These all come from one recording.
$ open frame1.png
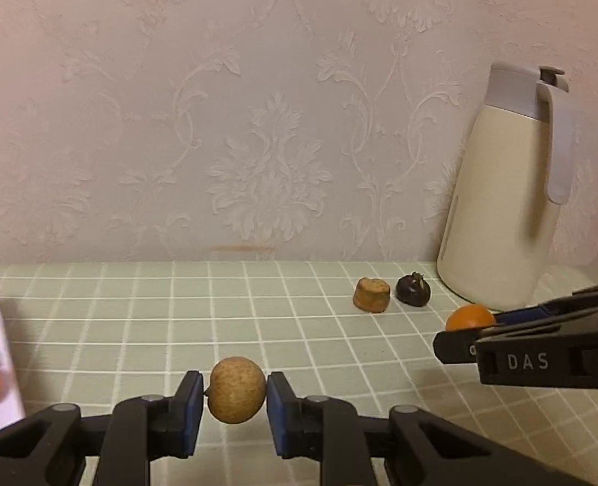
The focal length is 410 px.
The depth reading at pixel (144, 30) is 13.7 in.
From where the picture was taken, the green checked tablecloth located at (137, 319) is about 13.0 in away.
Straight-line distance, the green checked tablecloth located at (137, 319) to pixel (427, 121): 15.2 in.
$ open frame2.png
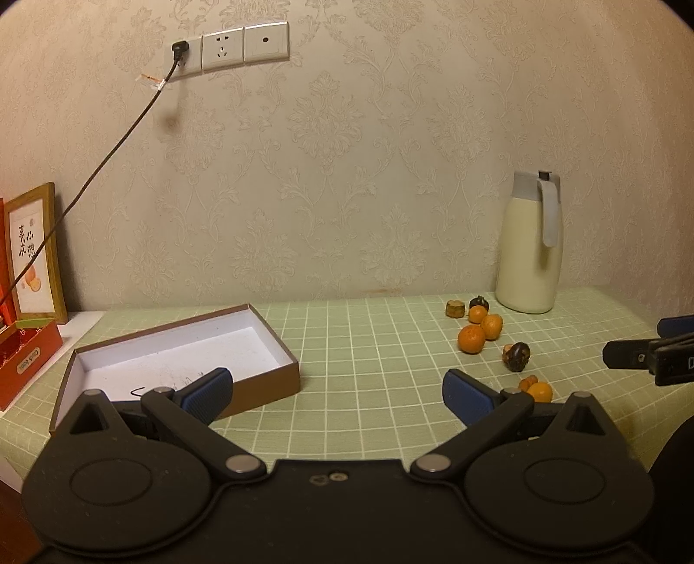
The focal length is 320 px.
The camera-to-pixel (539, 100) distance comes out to 20.3 in.
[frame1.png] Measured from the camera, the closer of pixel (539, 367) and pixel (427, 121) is pixel (539, 367).
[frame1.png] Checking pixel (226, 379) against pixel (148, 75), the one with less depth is pixel (226, 379).
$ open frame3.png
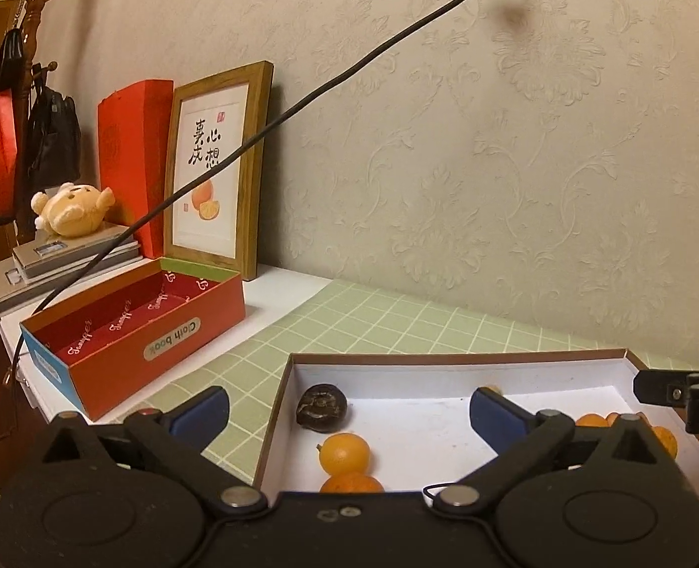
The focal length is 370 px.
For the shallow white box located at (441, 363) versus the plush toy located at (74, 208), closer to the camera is the shallow white box.
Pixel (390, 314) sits 17.5 in from the camera.
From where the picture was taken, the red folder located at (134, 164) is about 24.5 in away.
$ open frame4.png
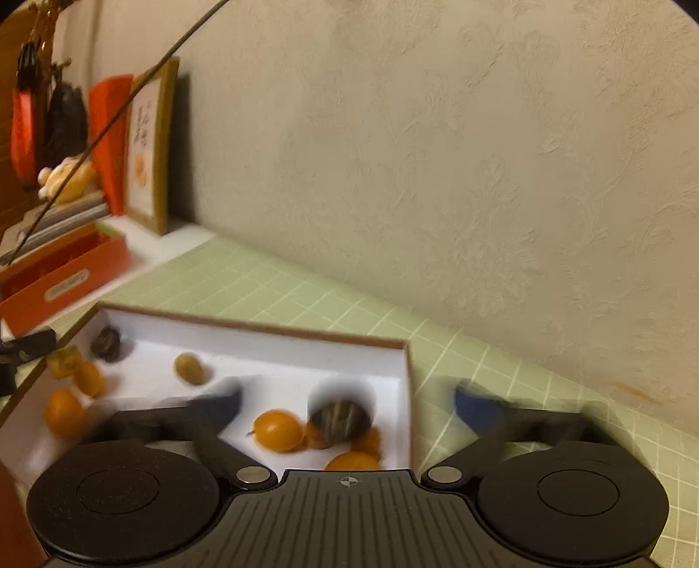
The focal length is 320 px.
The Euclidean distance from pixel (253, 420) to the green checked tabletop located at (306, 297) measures 7.4 in.
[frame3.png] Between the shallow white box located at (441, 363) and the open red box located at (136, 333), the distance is 10.6 in.
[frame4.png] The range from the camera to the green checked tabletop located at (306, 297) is 14.9 in.
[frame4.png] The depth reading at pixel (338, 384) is 10.8 in.
